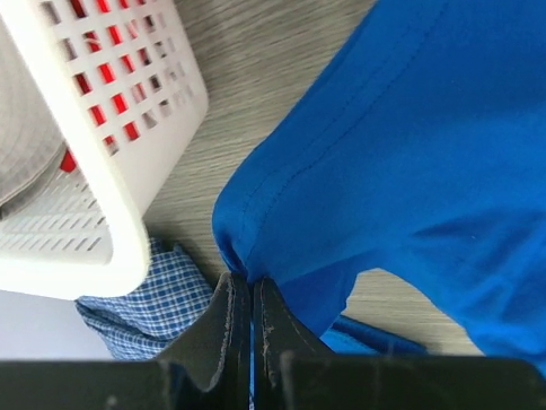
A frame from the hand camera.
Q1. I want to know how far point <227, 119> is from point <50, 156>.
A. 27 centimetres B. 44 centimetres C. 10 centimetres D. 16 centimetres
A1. C

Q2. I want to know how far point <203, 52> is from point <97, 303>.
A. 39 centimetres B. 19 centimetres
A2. B

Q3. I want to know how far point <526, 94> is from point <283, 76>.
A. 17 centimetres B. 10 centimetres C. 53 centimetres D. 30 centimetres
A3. B

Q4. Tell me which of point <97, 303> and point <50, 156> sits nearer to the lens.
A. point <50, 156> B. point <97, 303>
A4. A

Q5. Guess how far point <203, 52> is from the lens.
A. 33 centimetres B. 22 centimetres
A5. B

